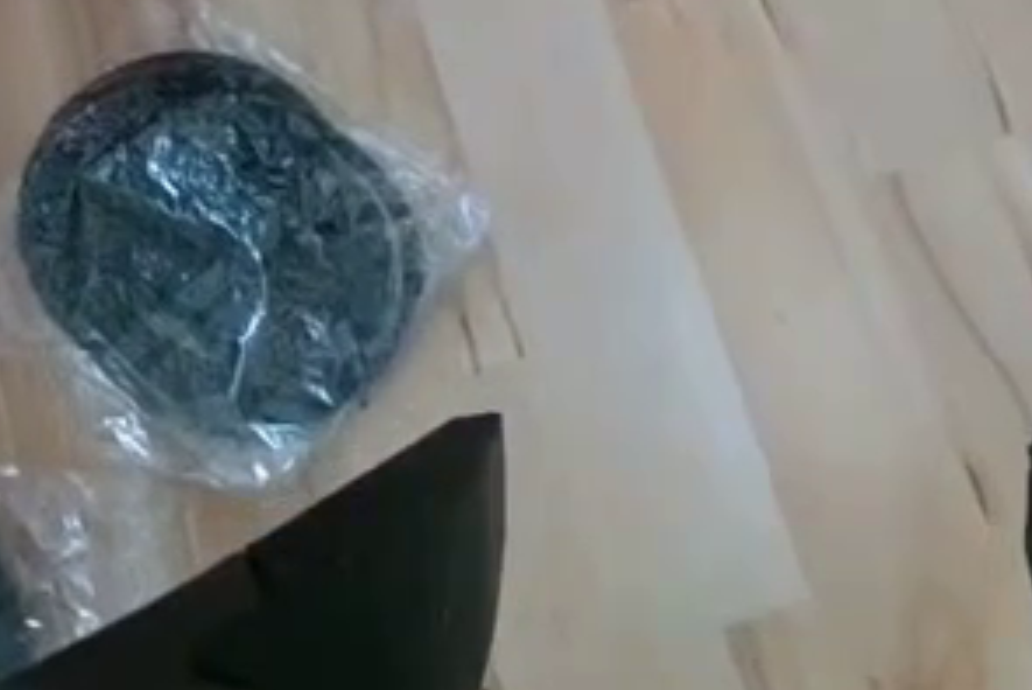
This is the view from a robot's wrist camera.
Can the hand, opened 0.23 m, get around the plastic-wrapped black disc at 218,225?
Yep.

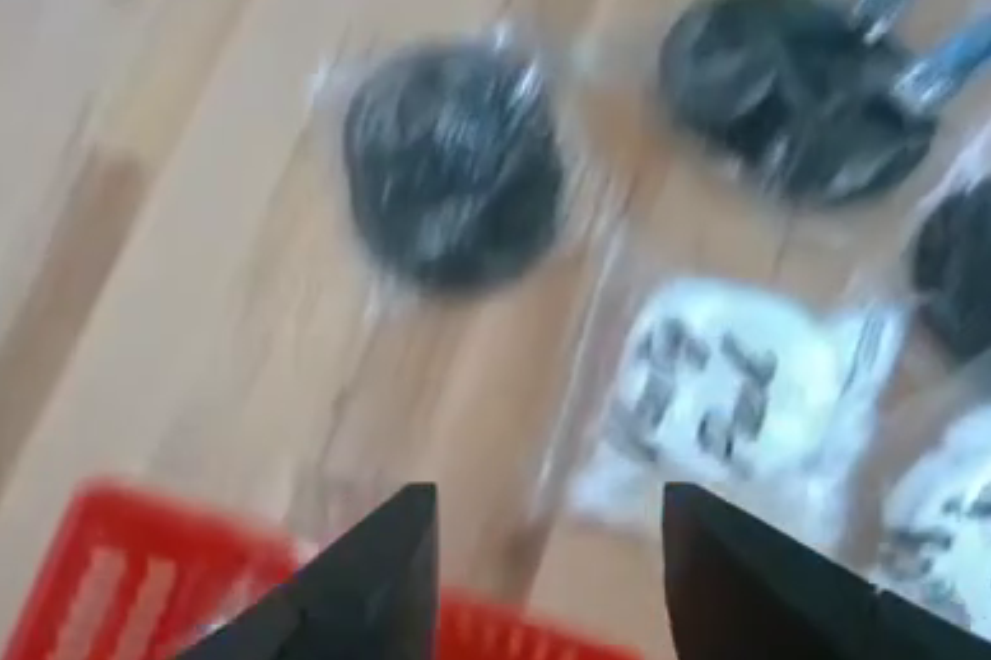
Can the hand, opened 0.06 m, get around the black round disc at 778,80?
Nope.

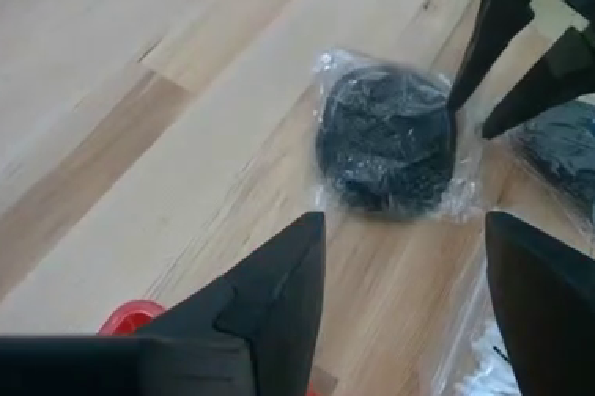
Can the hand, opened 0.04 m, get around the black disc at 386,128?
Nope.

